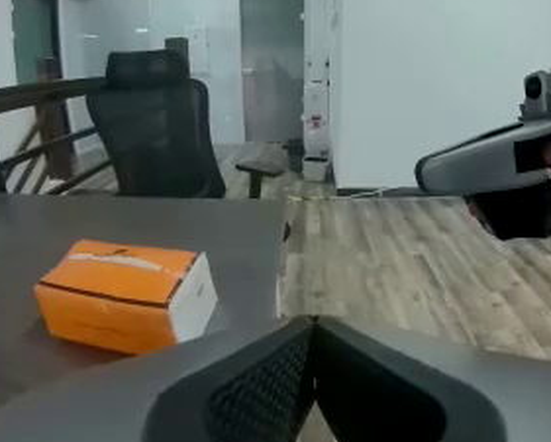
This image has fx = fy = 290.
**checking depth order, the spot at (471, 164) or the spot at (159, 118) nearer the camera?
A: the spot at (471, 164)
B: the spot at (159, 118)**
A

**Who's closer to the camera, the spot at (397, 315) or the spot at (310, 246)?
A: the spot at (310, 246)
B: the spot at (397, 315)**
B

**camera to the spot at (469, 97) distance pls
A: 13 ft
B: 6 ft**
B

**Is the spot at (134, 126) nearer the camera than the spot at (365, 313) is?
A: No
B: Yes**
B

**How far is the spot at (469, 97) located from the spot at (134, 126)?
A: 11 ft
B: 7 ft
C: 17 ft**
B

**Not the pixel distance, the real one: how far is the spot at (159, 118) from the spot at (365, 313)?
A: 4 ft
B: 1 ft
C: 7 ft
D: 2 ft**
A

